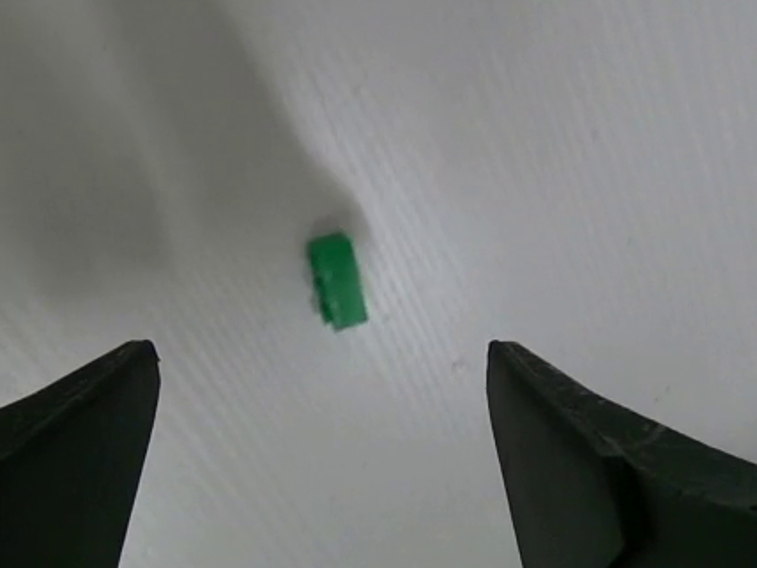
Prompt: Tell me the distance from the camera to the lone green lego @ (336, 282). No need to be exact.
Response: 0.18 m.

